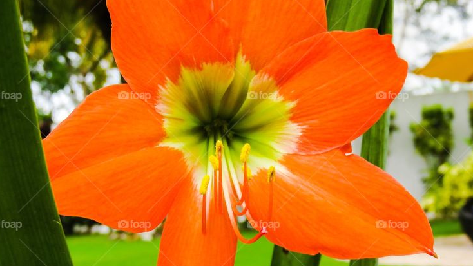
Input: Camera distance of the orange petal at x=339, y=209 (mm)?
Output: ~302 millimetres
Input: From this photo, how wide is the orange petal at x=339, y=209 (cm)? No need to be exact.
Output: ~4 centimetres
